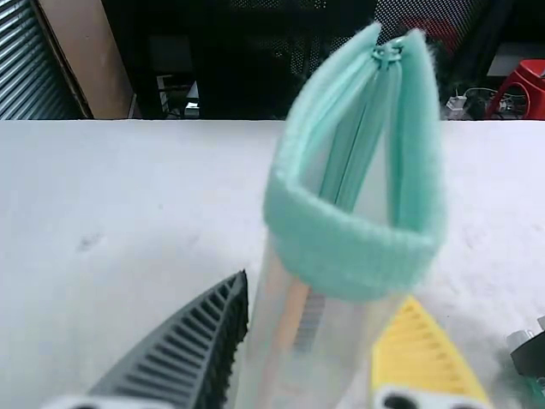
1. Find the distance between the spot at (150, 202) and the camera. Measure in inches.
about 15 inches
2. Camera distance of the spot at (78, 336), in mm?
about 264 millimetres
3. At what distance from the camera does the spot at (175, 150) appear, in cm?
about 44 centimetres
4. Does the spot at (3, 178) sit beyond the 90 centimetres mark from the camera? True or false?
false
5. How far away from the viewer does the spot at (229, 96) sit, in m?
about 0.64 metres
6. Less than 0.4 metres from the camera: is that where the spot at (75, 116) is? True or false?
false
